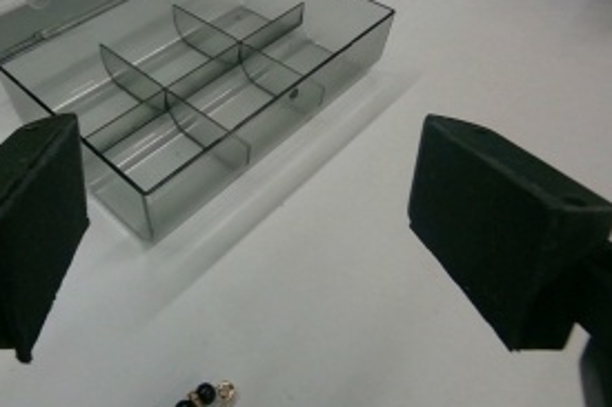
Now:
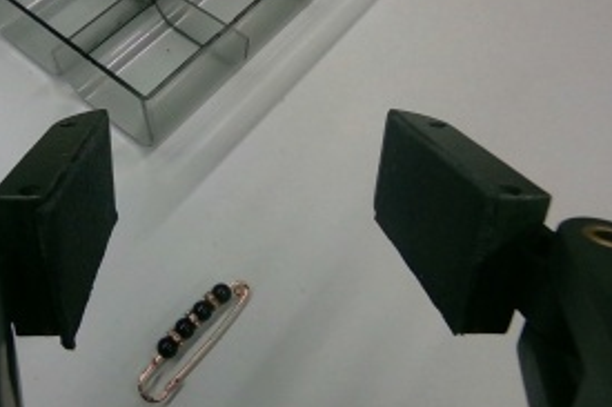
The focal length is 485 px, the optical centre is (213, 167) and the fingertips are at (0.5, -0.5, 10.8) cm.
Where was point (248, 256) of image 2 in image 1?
[237, 357]
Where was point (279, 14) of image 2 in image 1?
[282, 125]
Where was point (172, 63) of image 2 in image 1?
[176, 163]
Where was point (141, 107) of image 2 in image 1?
[142, 202]
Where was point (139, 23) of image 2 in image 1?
[152, 127]
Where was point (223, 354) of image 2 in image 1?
out of view
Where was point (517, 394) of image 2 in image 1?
out of view
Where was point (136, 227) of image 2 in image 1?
[128, 320]
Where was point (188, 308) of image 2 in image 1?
out of view
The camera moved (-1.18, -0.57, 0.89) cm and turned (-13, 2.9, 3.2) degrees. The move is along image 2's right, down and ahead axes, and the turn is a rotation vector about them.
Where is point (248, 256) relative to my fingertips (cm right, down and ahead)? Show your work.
Match in image 1: (237, 357)
Lens distortion: small
With the camera's turn undone = (237, 357) rotated by (13, -2.9, -3.2) degrees = (219, 238)
Parallax in x = 219 - 248 = -29 px
Pixels from centre = 219 - 213 = 6 px
Depth = (focal length * move right - pixels from centre * move ahead) / parallax = (485 * (-1.18) - 6 * 0.89) / (-29) = (-572.3 - 5.34) / (-29) = -577.64 / (-29) = 19.9 cm
Right of the camera = (x - centre x) * depth / focal length = (248 - 213) * 19.9 / 485 = 1.4 cm
Down from the camera = (y - centre y) * depth / focal length = (256 - 167) * 19.9 / 485 = 3.7 cm
Offset = (right, down, depth) - fingertips = (1.4, 3.7, 19.9) - (0.5, -0.5, 10.8) = (0.9, 4.2, 9.1) cm
Between the fingers? no
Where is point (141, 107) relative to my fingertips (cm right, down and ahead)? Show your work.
Match in image 1: (142, 202)
Lens distortion: small
With the camera's turn undone = (142, 202) rotated by (13, -2.9, -3.2) degrees = (115, 96)
Parallax in x = 115 - 141 = -26 px
Pixels from centre = 115 - 213 = -98 px
Depth = (focal length * move right - pixels from centre * move ahead) / parallax = (485 * (-1.18) - (-98) * 0.89) / (-26) = (-572.3 - (-87.22)) / (-26) = -485.08 / (-26) = 18.7 cm
Right of the camera = (x - centre x) * depth / focal length = (141 - 213) * 18.7 / 485 = -2.8 cm
Down from the camera = (y - centre y) * depth / focal length = (107 - 167) * 18.7 / 485 = -2.3 cm
Offset = (right, down, depth) - fingertips = (-2.8, -2.3, 18.7) - (0.5, -0.5, 10.8) = (-3.3, -1.8, 7.9) cm
Between the fingers? no
